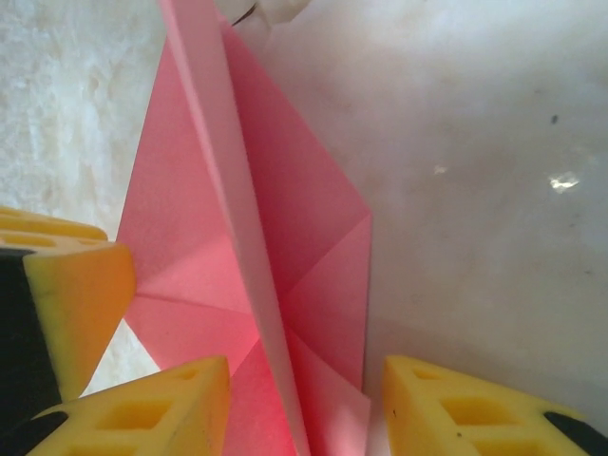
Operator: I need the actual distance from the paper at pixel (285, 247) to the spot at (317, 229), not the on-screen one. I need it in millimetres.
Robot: about 13mm
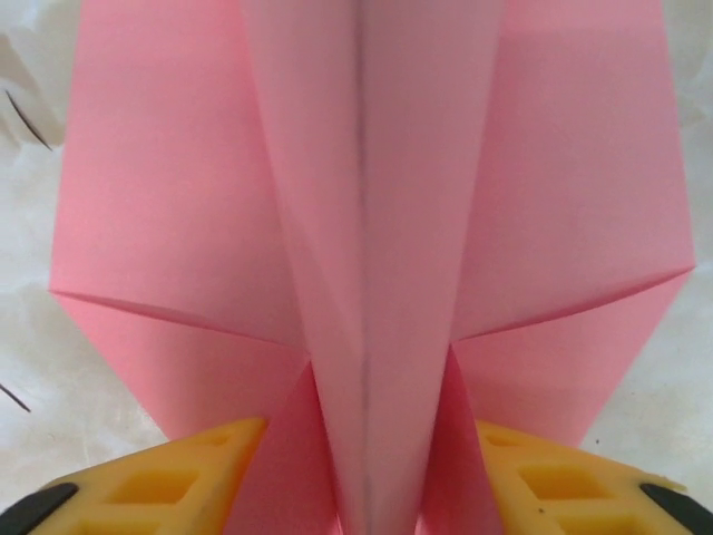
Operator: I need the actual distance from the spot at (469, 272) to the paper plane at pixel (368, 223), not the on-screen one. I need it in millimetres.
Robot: about 27mm
